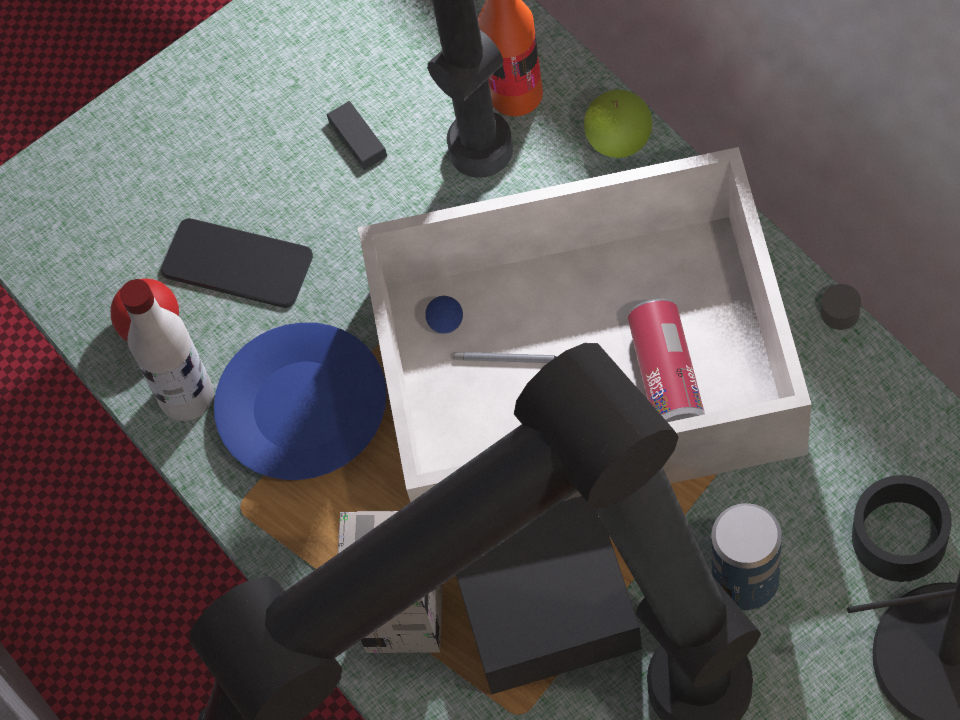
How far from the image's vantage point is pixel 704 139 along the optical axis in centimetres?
268.0

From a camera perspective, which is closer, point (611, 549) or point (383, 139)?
point (611, 549)

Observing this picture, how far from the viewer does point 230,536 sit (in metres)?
2.30

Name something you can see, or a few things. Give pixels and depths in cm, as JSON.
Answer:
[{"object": "ball", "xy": [444, 314], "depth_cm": 233.9}, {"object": "block", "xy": [356, 135], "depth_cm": 247.7}]

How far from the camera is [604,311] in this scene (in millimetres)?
2364

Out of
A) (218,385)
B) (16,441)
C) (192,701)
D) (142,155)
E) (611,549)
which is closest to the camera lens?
(611,549)

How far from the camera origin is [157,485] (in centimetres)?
316.8

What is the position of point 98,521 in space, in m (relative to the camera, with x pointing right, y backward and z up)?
(-0.537, -3.152, -0.227)

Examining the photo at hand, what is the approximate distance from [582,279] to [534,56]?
0.25 m

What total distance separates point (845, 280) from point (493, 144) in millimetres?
465

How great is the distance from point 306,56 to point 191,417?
463 mm

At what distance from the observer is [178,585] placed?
3097mm

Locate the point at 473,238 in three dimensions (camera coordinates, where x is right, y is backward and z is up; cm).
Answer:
(-0.7, -234.1, 12.7)

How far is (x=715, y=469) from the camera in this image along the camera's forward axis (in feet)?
7.42

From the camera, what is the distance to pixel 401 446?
7.179ft

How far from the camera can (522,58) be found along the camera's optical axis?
239.5 centimetres

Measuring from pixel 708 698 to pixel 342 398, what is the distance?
0.51 metres
